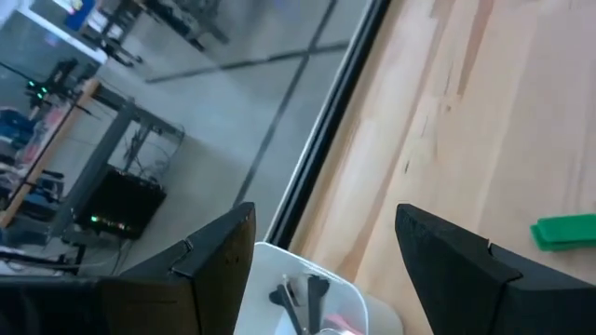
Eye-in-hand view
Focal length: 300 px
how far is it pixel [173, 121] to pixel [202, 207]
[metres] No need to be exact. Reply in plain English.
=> Close to 1.5 metres.
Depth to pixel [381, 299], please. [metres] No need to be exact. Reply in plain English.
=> Roughly 0.3 metres from the viewpoint.
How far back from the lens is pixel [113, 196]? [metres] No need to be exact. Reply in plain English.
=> Maybe 2.3 metres.
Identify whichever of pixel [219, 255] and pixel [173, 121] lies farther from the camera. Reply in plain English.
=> Pixel [173, 121] is further.
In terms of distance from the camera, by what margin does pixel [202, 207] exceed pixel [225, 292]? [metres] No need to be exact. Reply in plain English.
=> That's about 2.1 metres.
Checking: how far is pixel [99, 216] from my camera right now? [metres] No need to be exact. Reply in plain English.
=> 2.3 metres.
